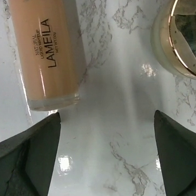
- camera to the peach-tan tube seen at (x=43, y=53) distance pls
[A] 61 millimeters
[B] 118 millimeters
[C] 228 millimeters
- [B] 118 millimeters
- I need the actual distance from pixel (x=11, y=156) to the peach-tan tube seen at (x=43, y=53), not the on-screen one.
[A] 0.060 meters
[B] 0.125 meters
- [A] 0.060 meters
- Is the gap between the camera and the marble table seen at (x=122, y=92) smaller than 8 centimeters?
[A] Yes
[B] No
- [B] No
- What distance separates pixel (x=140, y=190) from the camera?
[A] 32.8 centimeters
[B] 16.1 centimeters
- [B] 16.1 centimeters
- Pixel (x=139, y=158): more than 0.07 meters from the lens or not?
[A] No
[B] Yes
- [B] Yes
